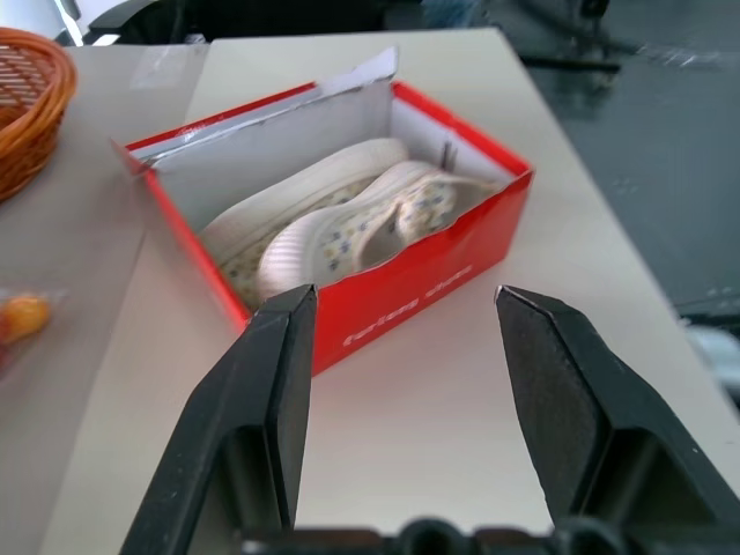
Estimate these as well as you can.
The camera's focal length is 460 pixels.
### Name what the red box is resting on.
a whitish table

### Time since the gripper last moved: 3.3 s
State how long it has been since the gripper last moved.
It has been 3.3 s since the gripper last moved.

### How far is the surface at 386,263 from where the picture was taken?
I'd estimate 213 mm.

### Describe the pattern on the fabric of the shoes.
small floral print

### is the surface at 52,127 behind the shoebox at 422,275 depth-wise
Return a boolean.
true

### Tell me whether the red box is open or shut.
The red box is open.

